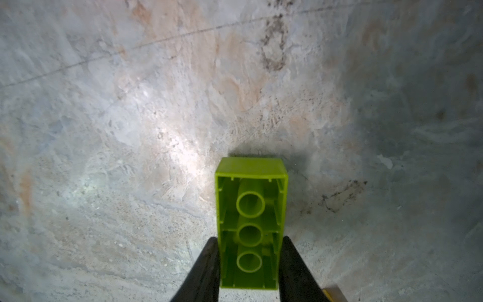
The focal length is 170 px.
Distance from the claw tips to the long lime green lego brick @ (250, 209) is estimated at 27 millimetres.
